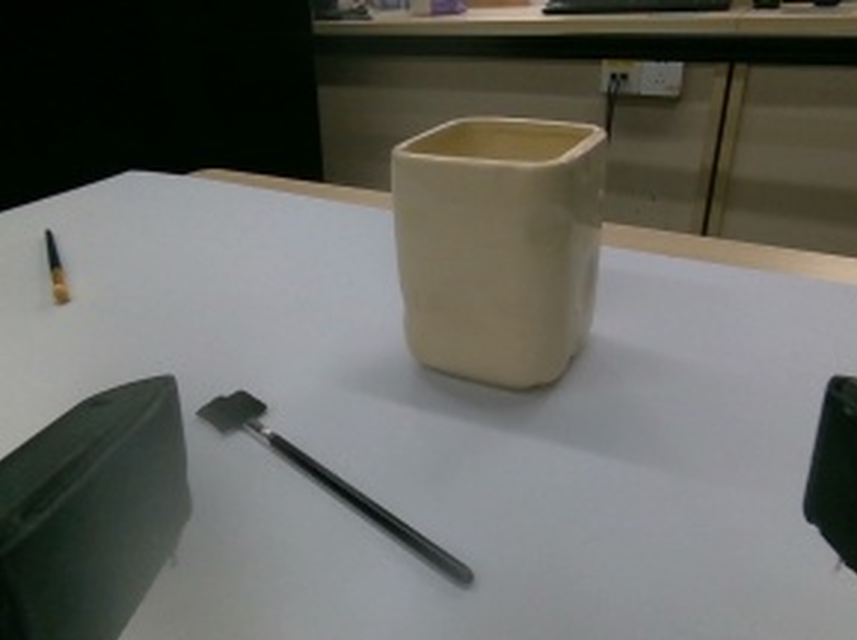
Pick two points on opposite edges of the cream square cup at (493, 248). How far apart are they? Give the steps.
Physical size ≈ 13.3 cm
Edge pixels: (485, 381), (501, 121)
Size in pixels = √((501 − 485)² + (381 − 121)²) = 260 px
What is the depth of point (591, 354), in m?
0.34
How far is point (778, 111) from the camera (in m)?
1.33
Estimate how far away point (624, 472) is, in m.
0.26
